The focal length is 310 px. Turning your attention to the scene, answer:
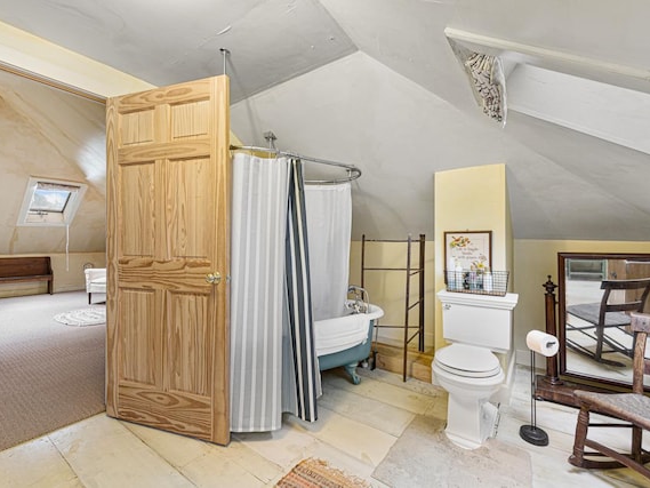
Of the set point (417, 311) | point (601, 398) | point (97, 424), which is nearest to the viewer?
point (601, 398)

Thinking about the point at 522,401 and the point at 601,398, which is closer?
the point at 601,398

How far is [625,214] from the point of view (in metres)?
2.23

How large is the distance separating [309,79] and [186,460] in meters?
2.51

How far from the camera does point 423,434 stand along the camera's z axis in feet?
6.26

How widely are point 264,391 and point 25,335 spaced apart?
354 centimetres

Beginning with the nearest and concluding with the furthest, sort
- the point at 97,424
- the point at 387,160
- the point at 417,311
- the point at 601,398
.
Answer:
the point at 601,398
the point at 97,424
the point at 387,160
the point at 417,311

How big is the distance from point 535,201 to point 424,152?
95 cm

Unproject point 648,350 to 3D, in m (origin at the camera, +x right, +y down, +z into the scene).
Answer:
(2.12, 0.70, 2.04)

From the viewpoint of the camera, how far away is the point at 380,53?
182cm

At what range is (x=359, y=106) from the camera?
233cm

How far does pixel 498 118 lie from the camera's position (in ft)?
5.27

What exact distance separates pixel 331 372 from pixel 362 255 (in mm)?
1233

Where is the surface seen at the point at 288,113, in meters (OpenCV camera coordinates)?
(-0.31, -1.09, 2.60)

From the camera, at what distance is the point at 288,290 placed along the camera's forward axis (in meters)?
1.99

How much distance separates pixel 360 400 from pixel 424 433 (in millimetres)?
532

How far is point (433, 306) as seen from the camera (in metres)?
3.25

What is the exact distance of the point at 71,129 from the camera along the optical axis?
397 centimetres

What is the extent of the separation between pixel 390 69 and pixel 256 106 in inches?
47.3

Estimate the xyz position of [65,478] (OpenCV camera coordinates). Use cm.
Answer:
(-128, 115, 153)

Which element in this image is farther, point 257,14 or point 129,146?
point 129,146

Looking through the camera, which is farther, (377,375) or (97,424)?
(377,375)

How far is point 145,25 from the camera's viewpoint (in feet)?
5.67
